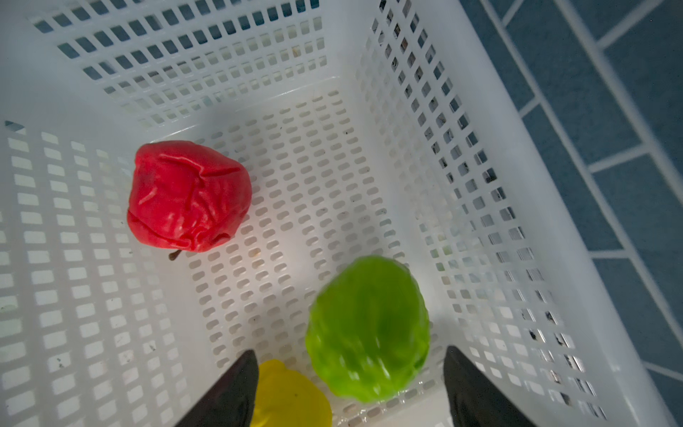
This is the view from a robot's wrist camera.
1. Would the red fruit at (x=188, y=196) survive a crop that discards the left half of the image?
No.
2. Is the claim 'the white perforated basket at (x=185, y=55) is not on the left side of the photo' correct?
No.
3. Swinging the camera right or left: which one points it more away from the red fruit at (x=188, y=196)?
Right.
